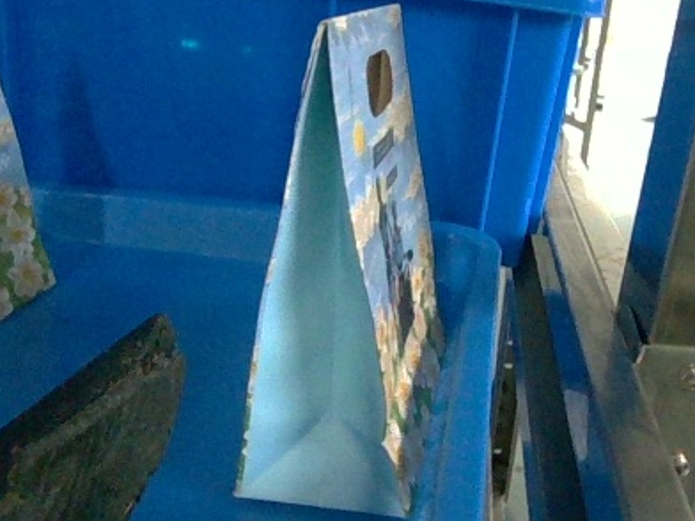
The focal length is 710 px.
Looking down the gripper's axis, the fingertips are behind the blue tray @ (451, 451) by 0.070 m.
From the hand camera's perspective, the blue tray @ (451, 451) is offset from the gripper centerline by 0.112 m down.
